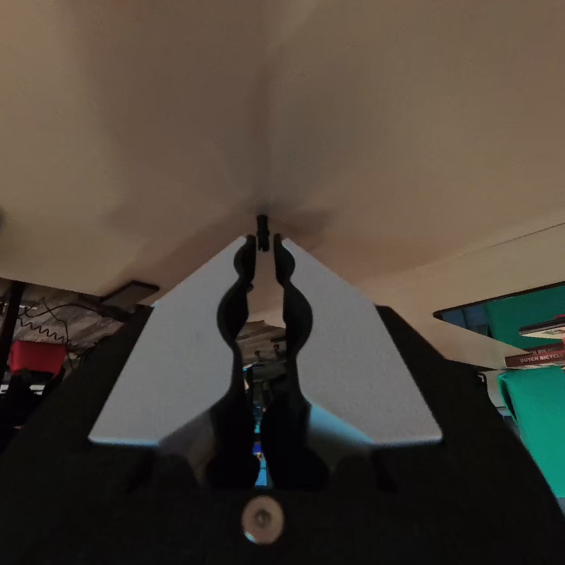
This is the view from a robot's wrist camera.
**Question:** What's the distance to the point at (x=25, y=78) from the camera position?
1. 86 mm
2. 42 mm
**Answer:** 1

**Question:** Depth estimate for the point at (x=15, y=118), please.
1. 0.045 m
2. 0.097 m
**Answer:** 2

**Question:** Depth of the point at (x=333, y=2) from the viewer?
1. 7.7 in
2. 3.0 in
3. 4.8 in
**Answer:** 2

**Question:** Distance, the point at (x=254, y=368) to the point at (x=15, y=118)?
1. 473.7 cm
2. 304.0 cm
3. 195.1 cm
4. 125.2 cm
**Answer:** 2

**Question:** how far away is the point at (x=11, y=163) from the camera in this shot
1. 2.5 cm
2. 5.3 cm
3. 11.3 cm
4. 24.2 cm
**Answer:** 3

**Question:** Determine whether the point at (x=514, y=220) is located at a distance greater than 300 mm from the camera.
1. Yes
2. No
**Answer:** 2

